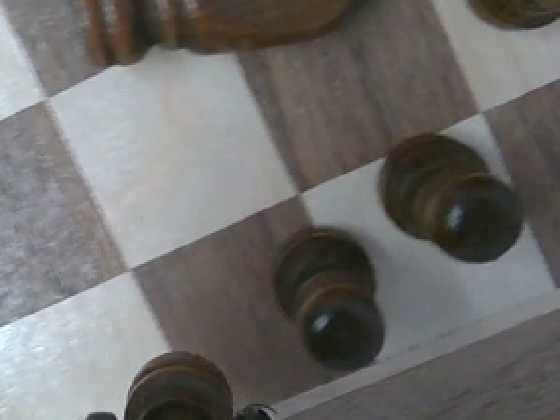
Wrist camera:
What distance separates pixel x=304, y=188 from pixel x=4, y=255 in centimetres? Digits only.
5.0
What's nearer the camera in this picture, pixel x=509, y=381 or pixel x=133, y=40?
pixel x=133, y=40
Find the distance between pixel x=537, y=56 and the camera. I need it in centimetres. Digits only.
12.1
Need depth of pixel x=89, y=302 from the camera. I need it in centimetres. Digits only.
12.5
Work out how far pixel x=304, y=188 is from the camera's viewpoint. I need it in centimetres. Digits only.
12.3
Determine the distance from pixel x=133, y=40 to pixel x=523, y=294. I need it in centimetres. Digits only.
7.3
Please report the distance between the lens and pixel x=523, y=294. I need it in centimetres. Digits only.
12.9
